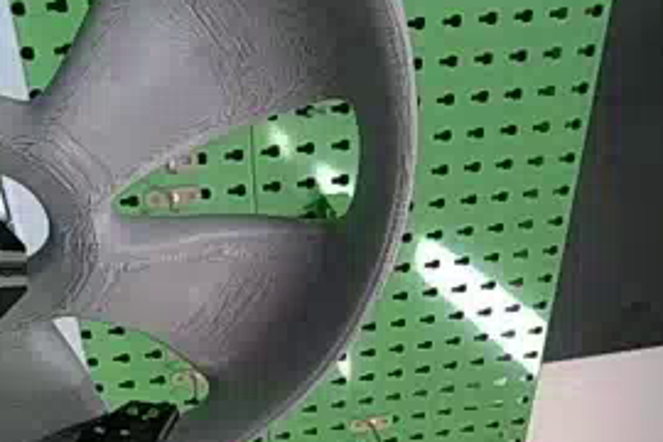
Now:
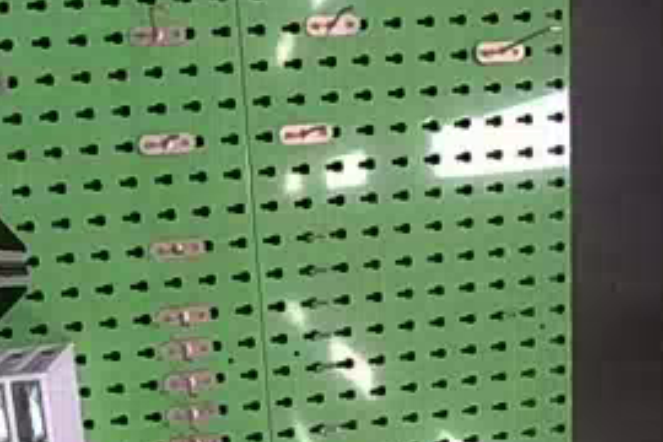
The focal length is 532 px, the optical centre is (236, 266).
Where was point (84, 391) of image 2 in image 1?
[27, 54]
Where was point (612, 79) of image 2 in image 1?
out of view
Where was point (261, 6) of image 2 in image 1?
out of view
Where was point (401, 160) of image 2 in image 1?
out of view
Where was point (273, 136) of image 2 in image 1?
out of view
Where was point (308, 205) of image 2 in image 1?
out of view
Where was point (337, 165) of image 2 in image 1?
out of view
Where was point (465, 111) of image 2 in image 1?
out of view
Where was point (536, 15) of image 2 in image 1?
out of view
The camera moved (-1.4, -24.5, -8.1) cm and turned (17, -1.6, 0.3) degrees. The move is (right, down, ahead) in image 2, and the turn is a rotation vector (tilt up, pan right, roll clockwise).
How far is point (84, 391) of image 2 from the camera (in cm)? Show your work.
In image 1: (27, 54)
Lens distortion: small
With the camera's turn undone = (27, 54) rotated by (-17, 1.6, -0.3) degrees = (57, 224)
Disparity in y = 224 − 391 = -167 px
Pixels from centre = 224 − 266 = -42 px
Depth = (focal length × move down − pixels from centre × move ahead) ÷ disparity = (532 × (-24.5) − (-42) × (-8.1)) ÷ (-167) = (-13034 − 340.2) ÷ (-167) = -13374.2 ÷ (-167) = 80.1 cm
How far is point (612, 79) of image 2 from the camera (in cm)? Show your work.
In image 1: out of view, so can't triangulate
Depth by eye ≈ 86.1 cm
